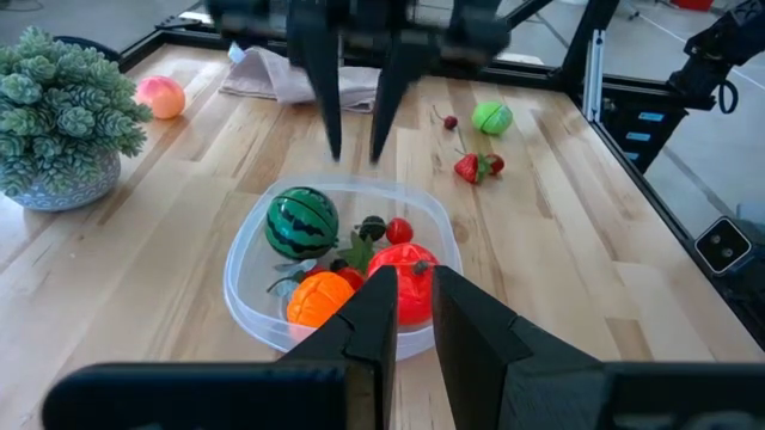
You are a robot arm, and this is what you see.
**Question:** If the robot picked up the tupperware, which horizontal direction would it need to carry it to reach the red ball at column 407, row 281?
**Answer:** right

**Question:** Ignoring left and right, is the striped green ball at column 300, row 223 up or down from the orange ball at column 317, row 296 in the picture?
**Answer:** up

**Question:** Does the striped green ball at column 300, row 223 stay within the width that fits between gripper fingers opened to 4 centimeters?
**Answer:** Nope.

